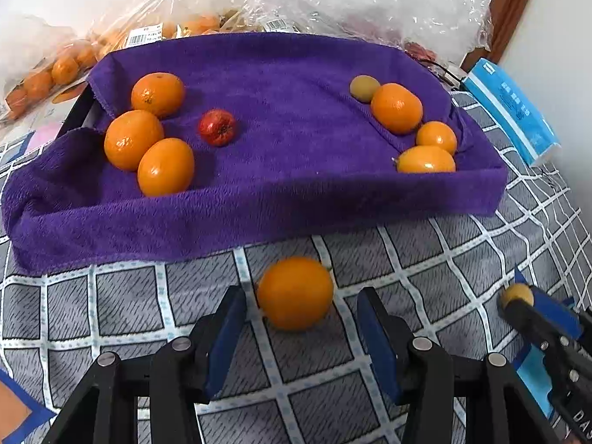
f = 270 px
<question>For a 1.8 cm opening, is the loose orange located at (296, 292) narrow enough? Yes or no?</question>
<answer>No</answer>
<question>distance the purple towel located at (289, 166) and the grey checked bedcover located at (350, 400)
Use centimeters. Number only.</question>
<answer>13.7</answer>
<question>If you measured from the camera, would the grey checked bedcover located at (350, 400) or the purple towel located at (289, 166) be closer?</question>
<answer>grey checked bedcover</answer>
